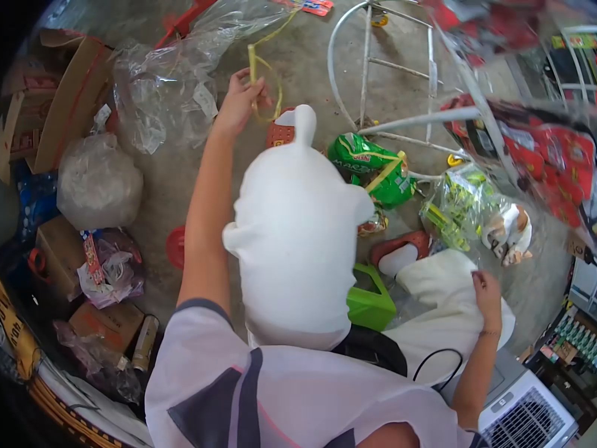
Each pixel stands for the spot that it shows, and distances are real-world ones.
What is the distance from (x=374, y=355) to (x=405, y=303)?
52.6cm

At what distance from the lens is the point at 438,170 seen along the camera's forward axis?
67.6 centimetres

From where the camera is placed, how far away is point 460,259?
1.925 feet

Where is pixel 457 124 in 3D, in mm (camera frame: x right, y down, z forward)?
(240, -158, 267)

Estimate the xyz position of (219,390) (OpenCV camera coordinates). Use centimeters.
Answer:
(-6.1, 11.8, 12.6)

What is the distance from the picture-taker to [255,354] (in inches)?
6.67

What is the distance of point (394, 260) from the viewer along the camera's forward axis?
28.01 inches

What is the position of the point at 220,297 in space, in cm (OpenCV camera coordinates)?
(-11.1, 10.0, 29.6)

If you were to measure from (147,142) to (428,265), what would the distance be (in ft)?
2.768

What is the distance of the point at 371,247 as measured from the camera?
29.43 inches

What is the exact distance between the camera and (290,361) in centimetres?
17.9

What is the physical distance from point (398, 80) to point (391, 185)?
367mm

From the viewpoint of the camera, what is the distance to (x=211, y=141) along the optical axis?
343 mm

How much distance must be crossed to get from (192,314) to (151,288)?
72.7cm

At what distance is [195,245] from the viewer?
1.003ft

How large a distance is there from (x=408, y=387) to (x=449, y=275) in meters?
0.507

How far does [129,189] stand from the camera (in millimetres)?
491
